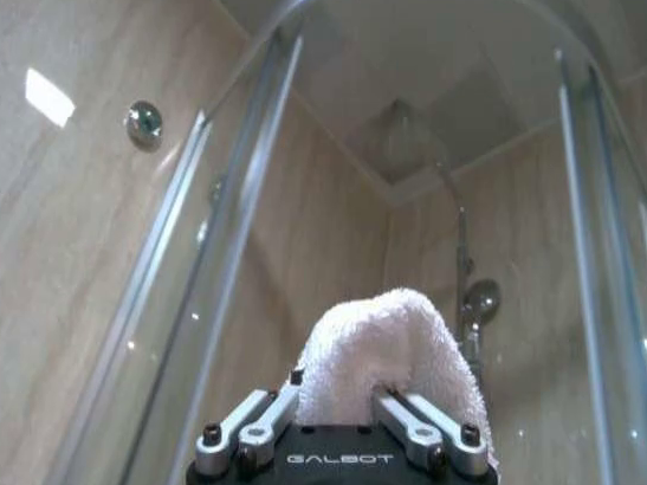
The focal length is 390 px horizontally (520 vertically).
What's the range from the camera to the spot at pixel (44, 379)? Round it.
0.76 m

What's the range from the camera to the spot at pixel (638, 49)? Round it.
1.07 m

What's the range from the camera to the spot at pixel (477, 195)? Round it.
1.39 m

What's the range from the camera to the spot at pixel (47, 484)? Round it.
0.72 m

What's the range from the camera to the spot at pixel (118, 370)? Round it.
0.85 m

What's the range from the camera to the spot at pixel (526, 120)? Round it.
1.27 m

